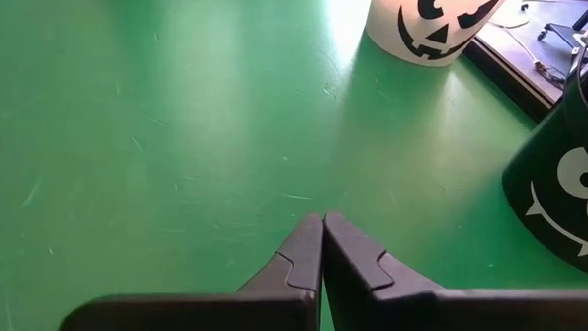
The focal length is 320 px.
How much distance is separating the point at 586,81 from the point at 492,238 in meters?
0.106

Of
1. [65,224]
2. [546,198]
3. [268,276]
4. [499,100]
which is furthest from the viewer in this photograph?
[499,100]

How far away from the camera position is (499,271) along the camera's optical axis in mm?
194

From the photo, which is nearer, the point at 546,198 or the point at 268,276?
the point at 268,276

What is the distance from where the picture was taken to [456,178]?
0.786ft

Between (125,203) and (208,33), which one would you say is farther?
(208,33)

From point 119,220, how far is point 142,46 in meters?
0.164

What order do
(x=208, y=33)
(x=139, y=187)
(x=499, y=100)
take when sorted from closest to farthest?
(x=139, y=187) < (x=208, y=33) < (x=499, y=100)

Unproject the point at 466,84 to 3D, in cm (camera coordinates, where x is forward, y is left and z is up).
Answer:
(33.6, -18.1, 8.5)

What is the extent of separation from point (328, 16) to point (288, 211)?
0.272 metres

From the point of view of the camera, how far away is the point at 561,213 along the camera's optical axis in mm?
198

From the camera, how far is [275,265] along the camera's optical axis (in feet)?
0.222

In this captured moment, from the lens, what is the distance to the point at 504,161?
0.265 meters

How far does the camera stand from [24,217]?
0.156 m

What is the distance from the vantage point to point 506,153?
10.74 inches

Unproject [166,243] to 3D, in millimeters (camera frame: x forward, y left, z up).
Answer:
(163, 65, -40)

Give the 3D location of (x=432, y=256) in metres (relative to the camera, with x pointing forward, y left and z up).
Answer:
(0.191, -0.083, -0.055)

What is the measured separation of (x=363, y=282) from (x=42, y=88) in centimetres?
24.6

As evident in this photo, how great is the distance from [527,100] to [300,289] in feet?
1.192

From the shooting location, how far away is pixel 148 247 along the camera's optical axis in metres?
0.160

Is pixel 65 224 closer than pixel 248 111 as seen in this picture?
Yes

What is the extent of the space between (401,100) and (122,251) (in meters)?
0.247

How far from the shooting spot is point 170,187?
0.605 feet
